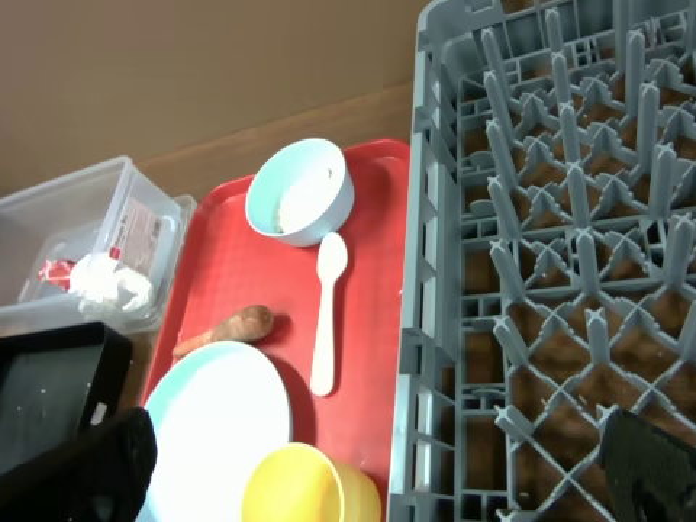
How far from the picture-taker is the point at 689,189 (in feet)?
1.07

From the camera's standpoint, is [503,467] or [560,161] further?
[560,161]

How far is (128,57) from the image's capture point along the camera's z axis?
57.9cm

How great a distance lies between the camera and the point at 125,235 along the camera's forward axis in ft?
1.75

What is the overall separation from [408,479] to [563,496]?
0.11m

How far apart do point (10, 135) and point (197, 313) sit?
0.48m

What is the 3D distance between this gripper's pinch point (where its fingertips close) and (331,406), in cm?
32.0

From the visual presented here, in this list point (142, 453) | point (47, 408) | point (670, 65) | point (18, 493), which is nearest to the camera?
point (18, 493)

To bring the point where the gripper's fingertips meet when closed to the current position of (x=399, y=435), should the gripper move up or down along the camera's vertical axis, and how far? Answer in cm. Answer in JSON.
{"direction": "down", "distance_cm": 6.4}

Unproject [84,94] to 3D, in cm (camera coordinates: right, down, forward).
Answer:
(-34.9, -22.1, 64.5)

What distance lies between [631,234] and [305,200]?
12.32 inches

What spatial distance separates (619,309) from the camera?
31.3cm

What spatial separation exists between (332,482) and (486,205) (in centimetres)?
25.0

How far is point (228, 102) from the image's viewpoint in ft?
2.04

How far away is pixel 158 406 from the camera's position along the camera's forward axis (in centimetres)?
47.8

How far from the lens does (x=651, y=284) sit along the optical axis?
312 millimetres

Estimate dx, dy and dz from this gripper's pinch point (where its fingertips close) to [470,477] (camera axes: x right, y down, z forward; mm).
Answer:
(79, 116, 226)

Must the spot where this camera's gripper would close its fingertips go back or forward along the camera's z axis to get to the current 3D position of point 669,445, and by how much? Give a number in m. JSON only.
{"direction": "back", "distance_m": 0.022}

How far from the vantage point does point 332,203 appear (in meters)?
0.45

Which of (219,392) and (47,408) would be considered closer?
(219,392)

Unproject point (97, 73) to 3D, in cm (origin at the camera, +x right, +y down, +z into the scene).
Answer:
(-31.3, -23.6, 60.7)

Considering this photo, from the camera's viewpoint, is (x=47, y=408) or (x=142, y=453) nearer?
(x=142, y=453)

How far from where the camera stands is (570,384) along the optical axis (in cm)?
31.0

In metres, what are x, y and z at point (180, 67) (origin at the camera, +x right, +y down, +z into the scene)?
(-0.202, -0.235, 0.582)

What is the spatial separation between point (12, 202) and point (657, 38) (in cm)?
79.5

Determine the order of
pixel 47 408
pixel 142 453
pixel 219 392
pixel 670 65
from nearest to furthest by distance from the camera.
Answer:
1. pixel 142 453
2. pixel 670 65
3. pixel 219 392
4. pixel 47 408

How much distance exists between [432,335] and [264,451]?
19.4 centimetres
